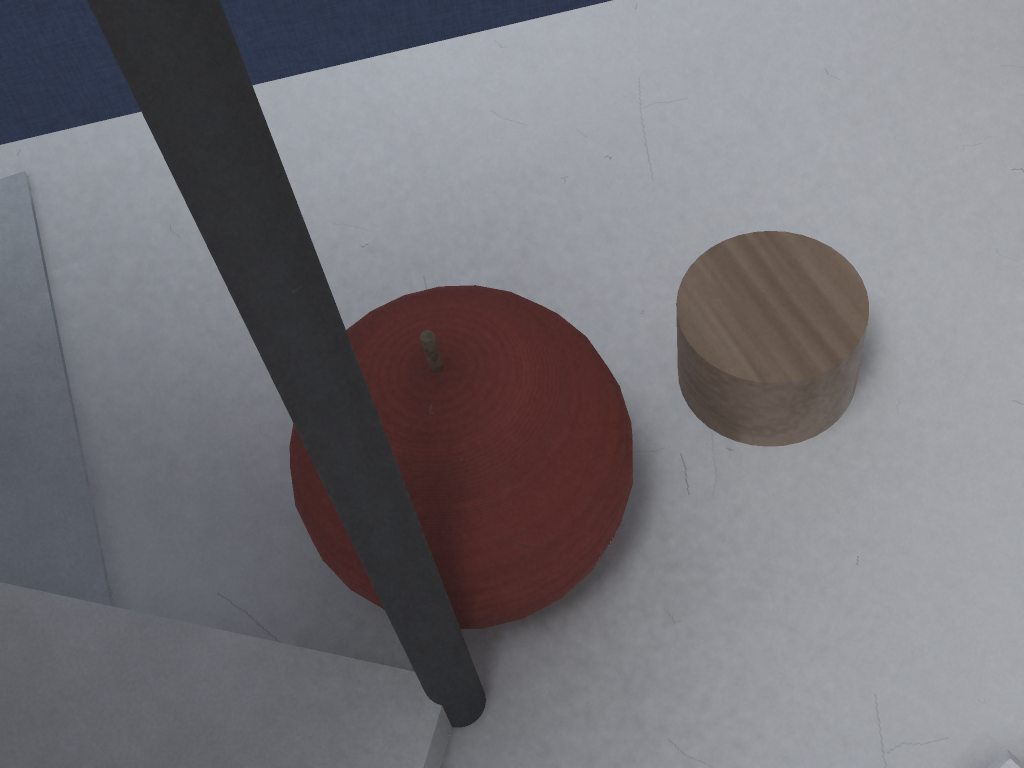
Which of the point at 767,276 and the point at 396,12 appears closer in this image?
the point at 767,276

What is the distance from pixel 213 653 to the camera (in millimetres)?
268

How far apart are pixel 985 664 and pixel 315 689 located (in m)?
0.134

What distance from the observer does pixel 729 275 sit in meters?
0.292

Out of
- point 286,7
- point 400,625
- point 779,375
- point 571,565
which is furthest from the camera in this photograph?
point 286,7

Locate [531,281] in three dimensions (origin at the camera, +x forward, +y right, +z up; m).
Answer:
(0.331, 0.005, 0.026)

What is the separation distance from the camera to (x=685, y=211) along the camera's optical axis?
1.107 ft

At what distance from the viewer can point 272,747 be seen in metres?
0.255

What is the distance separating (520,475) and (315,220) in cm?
14.1

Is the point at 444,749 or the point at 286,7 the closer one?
the point at 444,749

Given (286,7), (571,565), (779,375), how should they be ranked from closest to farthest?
(571,565), (779,375), (286,7)

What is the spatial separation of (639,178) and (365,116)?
8.2 cm

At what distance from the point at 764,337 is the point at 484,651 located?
90 mm

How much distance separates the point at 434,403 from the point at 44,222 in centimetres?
17.7

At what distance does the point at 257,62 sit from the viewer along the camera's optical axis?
773mm

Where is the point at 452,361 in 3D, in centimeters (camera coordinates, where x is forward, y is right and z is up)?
(24.1, -1.1, 0.4)

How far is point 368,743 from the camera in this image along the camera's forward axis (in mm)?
254

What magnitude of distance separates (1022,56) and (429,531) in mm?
224

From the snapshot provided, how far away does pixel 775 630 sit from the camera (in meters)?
0.272

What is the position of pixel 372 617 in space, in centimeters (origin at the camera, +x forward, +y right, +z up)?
(28.5, -3.0, -5.1)

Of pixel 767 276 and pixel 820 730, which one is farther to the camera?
pixel 767 276

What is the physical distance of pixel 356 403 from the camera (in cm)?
17.0

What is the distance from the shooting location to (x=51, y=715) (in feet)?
0.868
